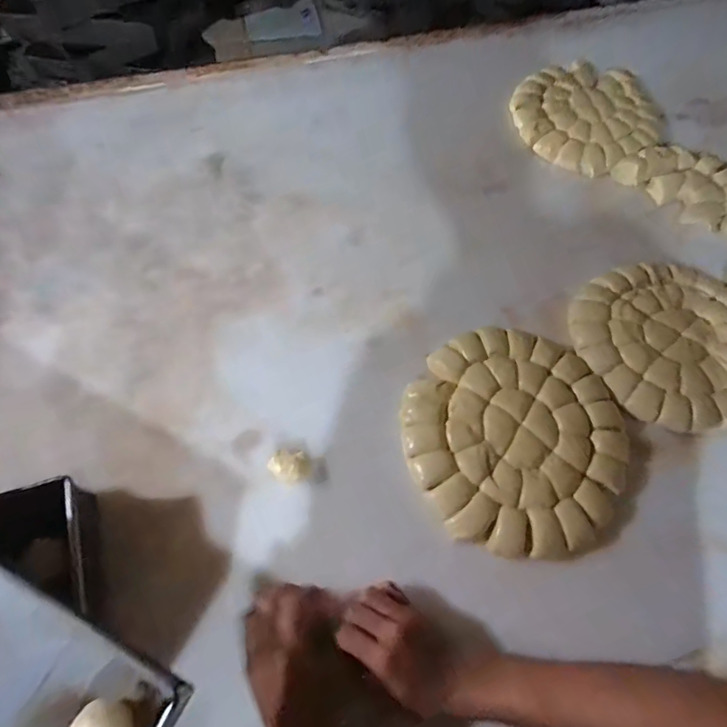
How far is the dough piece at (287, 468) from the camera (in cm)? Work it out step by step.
Opposite edges: (267, 466), (312, 466)
Physical span ≈ 5.4 cm
Span in pixels = 312 − 267 = 45 px
Focal length ≈ 470 px
Distance = focal length × physical span / span in pixels = 470 × 5.4 / 45 = 56.4 cm
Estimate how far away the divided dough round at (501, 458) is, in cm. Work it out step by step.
Opposite edges: (402, 446), (631, 446)
Physical span ≈ 28.3 cm
Span in pixels = 631 − 402 = 229 px
Distance = focal length × physical span / span in pixels = 470 × 28.3 / 229 = 58.1 cm
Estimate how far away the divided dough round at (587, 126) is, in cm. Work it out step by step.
Opposite edges: (512, 120), (665, 120)
Physical span ≈ 28.5 cm
Span in pixels = 665 − 512 = 153 px
Distance = focal length × physical span / span in pixels = 470 × 28.5 / 153 = 87.5 cm
